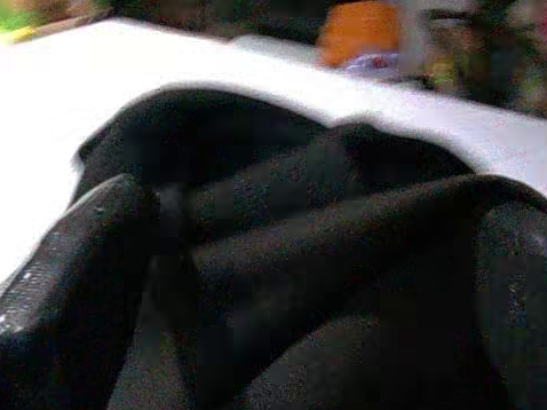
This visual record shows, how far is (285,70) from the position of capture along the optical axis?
0.782m

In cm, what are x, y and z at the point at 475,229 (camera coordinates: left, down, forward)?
(-4.5, 0.5, 10.4)

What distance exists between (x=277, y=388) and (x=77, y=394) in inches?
2.02

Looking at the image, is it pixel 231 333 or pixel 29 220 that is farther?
pixel 29 220

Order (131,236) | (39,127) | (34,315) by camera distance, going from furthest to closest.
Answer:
(39,127) > (131,236) > (34,315)

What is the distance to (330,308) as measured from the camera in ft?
0.328

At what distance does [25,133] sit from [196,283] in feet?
1.097

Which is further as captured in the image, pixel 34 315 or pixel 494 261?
pixel 494 261

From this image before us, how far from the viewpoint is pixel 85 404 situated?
66 millimetres

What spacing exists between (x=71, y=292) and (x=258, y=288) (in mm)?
46

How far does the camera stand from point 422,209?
3.93 inches

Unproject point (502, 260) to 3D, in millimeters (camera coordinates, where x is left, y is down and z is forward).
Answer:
(-43, 10, 87)

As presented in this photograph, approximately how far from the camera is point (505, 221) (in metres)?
0.088

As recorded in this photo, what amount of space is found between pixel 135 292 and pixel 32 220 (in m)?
0.230

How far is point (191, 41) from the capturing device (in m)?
0.815

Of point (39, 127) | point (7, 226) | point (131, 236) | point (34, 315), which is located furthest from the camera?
point (39, 127)

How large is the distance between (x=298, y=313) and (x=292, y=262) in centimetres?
1.1

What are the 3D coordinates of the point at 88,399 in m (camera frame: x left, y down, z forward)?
(0.027, 0.028, 0.067)

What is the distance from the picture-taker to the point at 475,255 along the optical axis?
0.332ft

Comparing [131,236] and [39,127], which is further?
[39,127]

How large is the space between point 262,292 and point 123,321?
32mm

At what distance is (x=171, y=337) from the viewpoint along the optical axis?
0.328 feet

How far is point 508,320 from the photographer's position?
0.280ft
